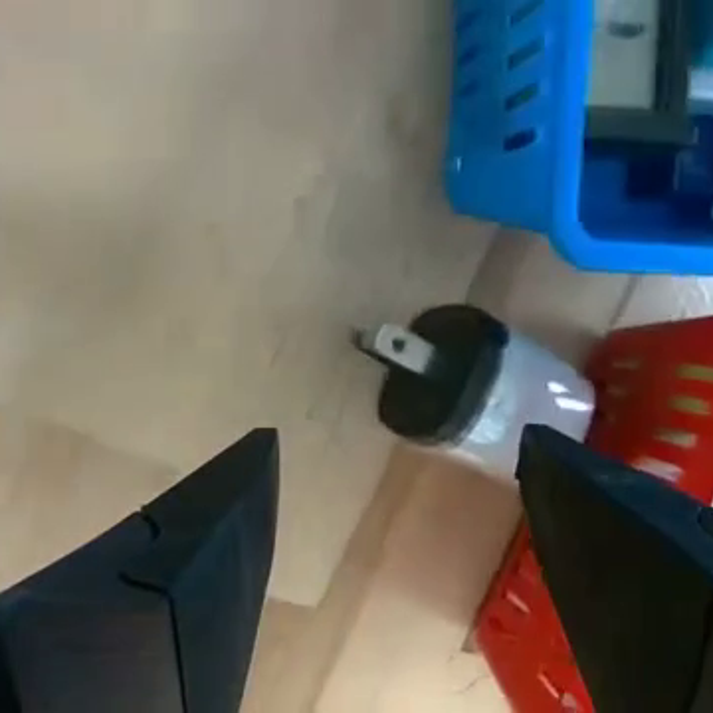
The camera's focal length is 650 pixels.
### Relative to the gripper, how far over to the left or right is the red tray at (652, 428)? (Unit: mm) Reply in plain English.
Looks like 55 mm right.

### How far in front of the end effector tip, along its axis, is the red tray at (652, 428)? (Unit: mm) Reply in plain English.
29 mm from the fingertips.

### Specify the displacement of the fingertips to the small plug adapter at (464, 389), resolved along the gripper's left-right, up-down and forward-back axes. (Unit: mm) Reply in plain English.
It needs 12 mm right, 3 mm up and 23 mm forward.

